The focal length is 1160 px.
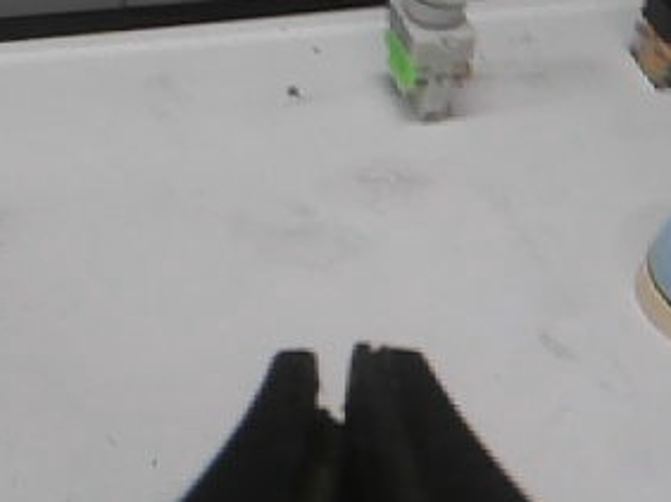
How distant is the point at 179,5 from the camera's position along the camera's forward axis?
0.58m

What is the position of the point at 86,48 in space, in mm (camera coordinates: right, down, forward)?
(-117, -95, 545)

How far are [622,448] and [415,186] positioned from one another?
14.5 cm

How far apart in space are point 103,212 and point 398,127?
0.14 metres

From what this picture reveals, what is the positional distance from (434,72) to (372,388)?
1.338ft

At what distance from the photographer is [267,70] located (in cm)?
54.7

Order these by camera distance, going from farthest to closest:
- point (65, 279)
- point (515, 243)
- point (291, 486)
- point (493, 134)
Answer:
point (493, 134) > point (515, 243) > point (65, 279) > point (291, 486)

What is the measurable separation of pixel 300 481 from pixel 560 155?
17.57 inches

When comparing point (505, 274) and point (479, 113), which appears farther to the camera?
point (479, 113)

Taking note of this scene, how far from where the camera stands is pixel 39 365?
0.41m

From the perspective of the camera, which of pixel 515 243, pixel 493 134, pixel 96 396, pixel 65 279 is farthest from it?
pixel 493 134

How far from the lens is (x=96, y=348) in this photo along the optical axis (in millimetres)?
423

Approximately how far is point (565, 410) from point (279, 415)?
1.086ft

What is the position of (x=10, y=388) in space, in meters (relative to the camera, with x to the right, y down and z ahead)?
(-0.111, 0.047, 0.407)

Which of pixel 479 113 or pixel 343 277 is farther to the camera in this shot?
pixel 479 113

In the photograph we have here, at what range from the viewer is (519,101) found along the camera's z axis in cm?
54.8

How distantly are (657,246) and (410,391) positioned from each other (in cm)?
36.8

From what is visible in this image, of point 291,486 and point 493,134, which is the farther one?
point 493,134

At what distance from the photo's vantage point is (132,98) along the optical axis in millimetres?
522

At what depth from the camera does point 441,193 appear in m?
0.50

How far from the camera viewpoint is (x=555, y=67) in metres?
0.57

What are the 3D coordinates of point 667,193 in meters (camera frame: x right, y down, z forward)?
(0.146, -0.025, 0.513)

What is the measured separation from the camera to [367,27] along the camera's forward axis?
0.58 metres
